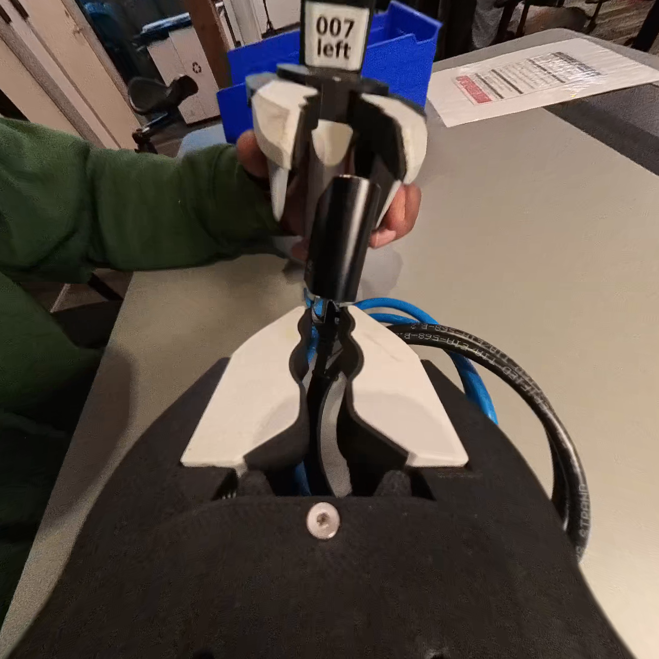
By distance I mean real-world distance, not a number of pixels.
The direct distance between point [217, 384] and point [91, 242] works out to 33 cm.
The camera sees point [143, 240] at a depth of 29 cm.
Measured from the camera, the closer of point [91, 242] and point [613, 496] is point [613, 496].
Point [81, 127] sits 233 cm from the camera.
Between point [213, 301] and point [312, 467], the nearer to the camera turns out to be point [312, 467].
